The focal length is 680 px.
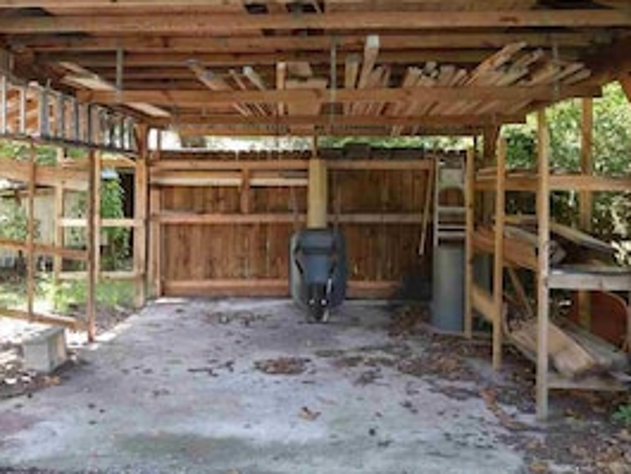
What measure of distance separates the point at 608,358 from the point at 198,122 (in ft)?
17.3

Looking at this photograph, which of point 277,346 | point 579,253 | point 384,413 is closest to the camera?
point 384,413

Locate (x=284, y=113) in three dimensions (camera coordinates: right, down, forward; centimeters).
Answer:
(-39, -152, 810)

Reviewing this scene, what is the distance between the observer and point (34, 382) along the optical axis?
17.0ft

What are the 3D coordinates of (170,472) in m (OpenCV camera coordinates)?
(-0.76, 1.21, 3.63)

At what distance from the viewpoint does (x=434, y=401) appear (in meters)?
4.93

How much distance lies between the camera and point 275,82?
661 centimetres

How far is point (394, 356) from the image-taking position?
627 cm

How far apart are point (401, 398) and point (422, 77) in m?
2.75

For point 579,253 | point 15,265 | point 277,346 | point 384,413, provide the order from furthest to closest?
point 15,265 > point 277,346 > point 579,253 > point 384,413

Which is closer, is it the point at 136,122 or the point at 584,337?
the point at 584,337

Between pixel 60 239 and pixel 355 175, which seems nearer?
pixel 60 239

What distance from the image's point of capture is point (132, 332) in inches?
279

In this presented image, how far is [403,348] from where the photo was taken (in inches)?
258

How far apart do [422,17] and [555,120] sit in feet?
14.4

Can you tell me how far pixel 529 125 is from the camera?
28.6 feet

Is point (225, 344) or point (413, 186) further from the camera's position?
point (413, 186)

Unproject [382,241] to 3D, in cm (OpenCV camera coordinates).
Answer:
(89, 3, 930)

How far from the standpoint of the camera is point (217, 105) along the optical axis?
6.93m

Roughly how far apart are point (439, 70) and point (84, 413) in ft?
12.5

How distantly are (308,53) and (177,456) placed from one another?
314 centimetres

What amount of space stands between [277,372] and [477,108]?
3.26 meters

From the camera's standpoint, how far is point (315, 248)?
7.36m
